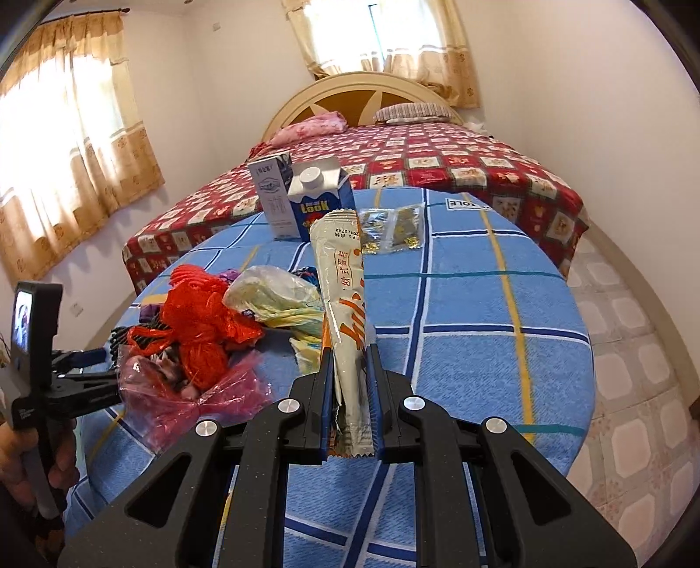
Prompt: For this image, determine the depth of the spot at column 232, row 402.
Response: Depth: 6.4 inches.

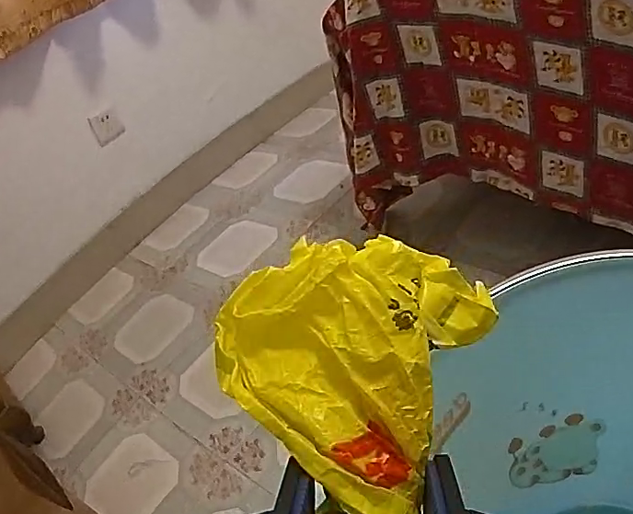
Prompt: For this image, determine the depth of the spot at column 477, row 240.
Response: Depth: 46.1 inches.

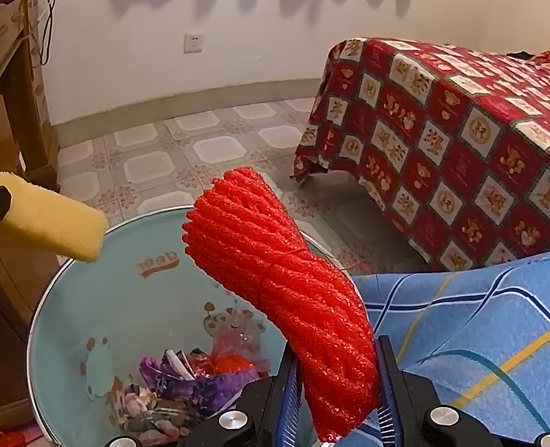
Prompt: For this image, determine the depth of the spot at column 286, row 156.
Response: Depth: 58.3 inches.

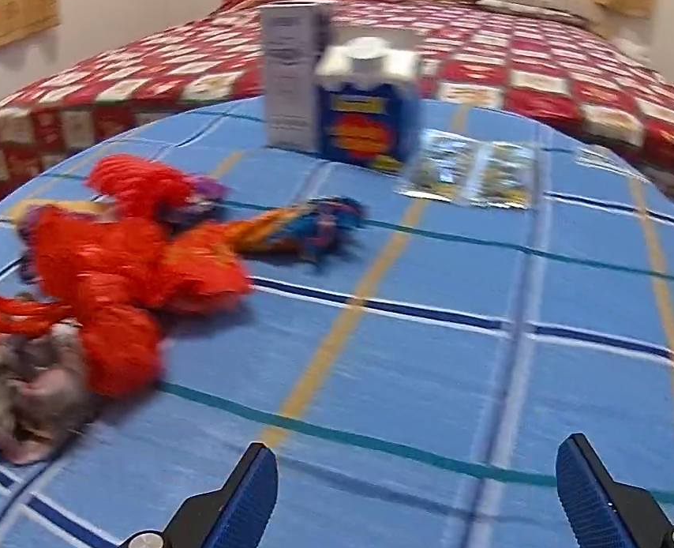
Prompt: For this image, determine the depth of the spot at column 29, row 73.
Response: Depth: 71.1 inches.

